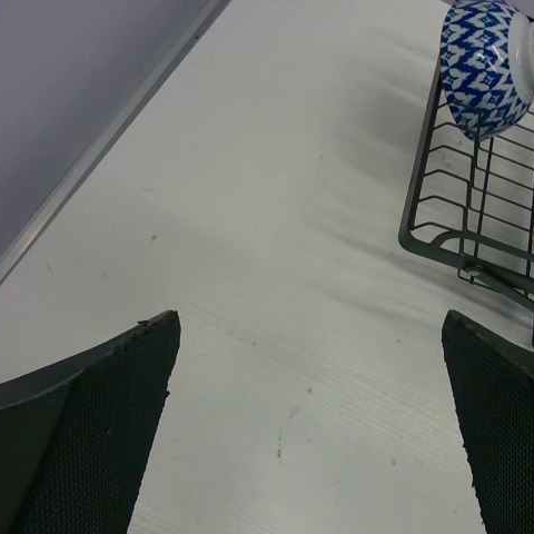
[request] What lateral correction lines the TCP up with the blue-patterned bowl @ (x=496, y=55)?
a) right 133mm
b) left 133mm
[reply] a
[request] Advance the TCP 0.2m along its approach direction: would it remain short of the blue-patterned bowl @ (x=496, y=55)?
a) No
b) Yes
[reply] b
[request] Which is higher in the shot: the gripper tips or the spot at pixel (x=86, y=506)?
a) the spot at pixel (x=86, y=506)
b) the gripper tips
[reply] b
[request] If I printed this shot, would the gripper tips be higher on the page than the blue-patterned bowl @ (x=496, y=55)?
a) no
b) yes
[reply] a
